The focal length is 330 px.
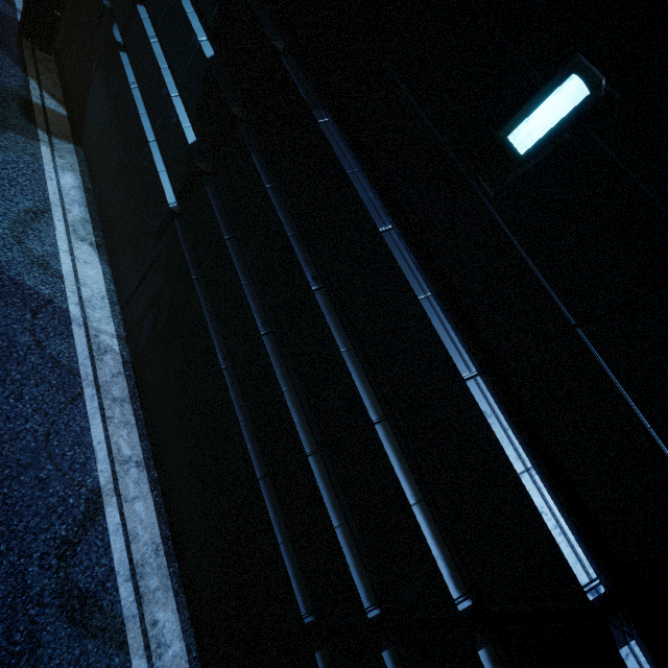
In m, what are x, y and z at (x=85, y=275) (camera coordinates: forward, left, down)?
(7.06, 5.26, -1.25)

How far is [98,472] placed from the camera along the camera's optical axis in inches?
217

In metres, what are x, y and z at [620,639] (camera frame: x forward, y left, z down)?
(2.08, -1.79, 1.90)

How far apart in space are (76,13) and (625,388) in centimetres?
1447

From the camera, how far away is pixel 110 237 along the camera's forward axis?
751cm

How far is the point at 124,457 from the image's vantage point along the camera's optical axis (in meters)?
5.86

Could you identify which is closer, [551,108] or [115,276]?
[551,108]

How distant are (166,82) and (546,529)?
7.70 metres

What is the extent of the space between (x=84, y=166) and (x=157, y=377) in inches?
253

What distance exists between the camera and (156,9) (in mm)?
5816

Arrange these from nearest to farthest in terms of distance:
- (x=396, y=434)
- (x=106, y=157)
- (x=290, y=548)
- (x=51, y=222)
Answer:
(x=396, y=434) < (x=290, y=548) < (x=51, y=222) < (x=106, y=157)

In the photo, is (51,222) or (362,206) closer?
(362,206)

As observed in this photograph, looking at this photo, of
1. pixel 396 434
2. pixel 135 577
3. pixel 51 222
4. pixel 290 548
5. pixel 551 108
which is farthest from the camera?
pixel 51 222

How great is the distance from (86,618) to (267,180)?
6348 millimetres

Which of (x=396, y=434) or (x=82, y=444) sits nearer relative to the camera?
(x=396, y=434)

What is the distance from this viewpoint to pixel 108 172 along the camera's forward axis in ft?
25.0

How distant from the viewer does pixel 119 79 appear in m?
6.75

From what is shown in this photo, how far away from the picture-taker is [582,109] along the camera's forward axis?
226 cm

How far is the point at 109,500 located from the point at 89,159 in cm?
807

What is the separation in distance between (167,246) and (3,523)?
14.6 ft

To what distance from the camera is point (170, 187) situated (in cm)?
560

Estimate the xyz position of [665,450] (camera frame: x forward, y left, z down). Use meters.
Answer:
(2.08, -2.07, 0.73)

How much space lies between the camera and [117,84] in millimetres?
6809
